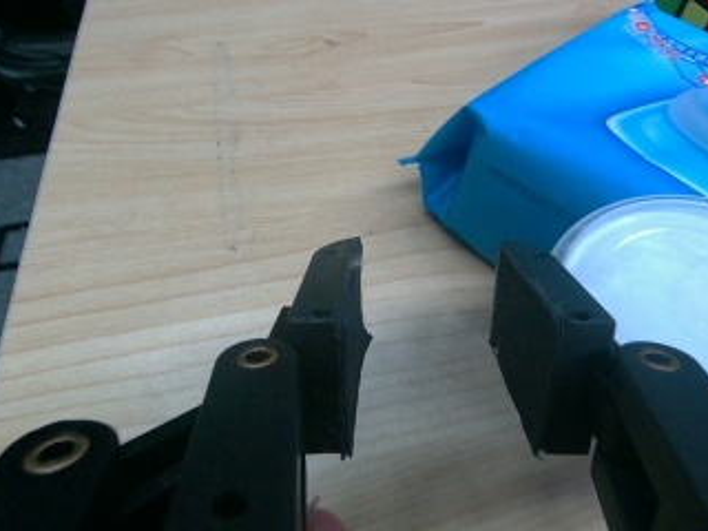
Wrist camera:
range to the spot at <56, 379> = 16 cm
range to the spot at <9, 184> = 114 cm
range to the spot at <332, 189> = 21 cm
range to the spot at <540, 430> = 8 cm
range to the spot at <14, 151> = 121 cm
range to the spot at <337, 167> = 22 cm
